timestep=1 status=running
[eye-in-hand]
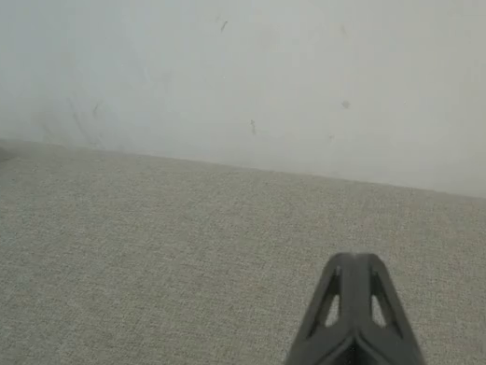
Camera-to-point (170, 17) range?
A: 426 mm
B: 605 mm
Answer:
B: 605 mm
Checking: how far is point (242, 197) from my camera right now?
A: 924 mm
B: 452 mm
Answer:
B: 452 mm
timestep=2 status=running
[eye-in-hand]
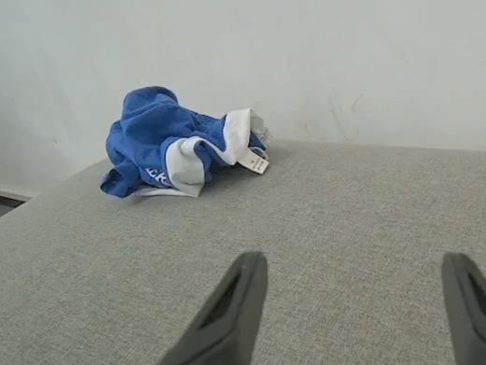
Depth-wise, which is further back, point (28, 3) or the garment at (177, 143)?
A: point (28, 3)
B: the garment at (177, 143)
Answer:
A: point (28, 3)
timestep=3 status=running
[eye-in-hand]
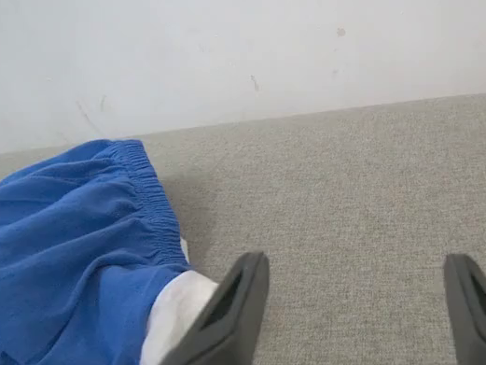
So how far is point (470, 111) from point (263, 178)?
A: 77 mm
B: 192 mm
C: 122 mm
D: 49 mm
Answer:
B: 192 mm
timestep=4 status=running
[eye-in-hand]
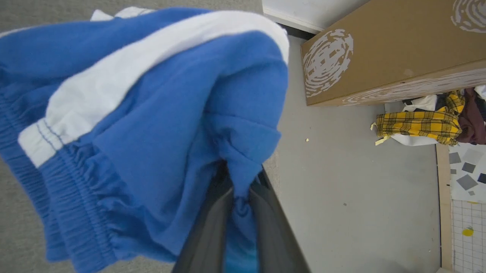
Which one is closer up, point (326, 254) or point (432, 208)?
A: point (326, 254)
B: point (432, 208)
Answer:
A: point (326, 254)
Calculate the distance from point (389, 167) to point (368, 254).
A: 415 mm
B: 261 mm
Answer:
A: 415 mm
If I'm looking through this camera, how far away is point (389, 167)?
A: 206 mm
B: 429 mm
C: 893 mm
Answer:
C: 893 mm
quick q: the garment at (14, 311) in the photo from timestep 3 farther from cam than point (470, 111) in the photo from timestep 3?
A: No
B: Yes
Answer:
A: No
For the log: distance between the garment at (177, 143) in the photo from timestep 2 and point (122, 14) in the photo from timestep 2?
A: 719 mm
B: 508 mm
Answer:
B: 508 mm
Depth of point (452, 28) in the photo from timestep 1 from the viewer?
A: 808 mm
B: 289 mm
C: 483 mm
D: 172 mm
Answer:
C: 483 mm
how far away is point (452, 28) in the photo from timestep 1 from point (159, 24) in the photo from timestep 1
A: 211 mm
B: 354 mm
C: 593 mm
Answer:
B: 354 mm
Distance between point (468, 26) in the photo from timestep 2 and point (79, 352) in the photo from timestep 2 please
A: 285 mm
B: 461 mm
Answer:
B: 461 mm
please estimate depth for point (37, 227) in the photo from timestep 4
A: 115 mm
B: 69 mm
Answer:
A: 115 mm
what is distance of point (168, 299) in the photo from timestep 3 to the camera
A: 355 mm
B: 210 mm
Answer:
B: 210 mm
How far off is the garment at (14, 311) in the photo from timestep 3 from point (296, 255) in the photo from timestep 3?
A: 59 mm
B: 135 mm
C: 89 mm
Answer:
B: 135 mm
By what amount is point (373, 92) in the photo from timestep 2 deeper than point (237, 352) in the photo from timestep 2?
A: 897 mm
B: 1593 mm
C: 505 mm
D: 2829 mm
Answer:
C: 505 mm
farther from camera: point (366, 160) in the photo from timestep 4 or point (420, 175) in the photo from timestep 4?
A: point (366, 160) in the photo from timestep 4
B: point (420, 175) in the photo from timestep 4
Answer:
B: point (420, 175) in the photo from timestep 4
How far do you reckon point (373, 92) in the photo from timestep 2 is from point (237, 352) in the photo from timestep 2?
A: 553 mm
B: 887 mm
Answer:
A: 553 mm
